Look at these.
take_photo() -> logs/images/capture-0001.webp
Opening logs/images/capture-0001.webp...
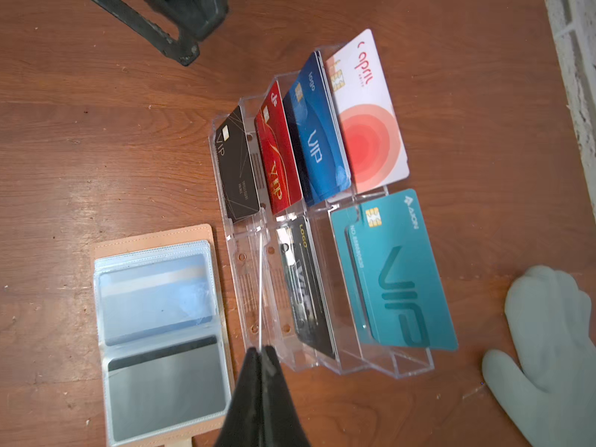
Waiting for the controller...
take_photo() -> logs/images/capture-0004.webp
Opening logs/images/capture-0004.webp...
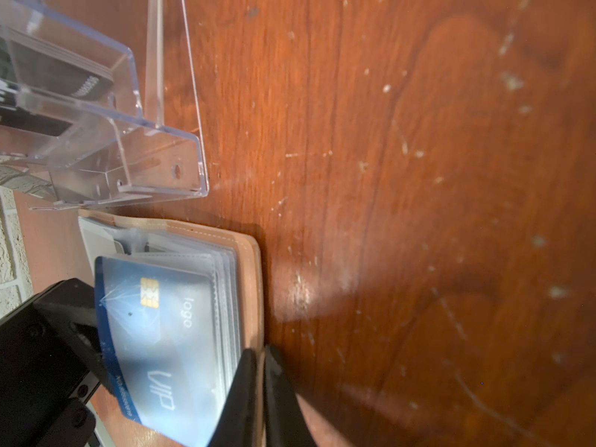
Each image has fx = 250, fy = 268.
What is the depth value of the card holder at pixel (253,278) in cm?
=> 8.8
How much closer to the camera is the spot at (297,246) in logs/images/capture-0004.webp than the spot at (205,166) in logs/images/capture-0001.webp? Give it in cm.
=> 15.3
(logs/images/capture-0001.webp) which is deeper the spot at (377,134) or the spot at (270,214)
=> spot at (270,214)
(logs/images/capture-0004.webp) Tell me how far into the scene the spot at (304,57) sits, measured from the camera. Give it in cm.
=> 7.0
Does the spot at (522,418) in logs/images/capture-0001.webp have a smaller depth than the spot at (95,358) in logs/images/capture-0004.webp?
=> No
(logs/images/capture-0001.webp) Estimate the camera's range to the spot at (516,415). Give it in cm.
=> 27.8
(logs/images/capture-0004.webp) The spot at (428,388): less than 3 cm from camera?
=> No
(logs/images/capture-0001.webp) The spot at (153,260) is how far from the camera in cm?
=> 20.0
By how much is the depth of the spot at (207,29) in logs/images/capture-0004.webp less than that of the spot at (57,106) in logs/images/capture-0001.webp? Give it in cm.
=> 11.9
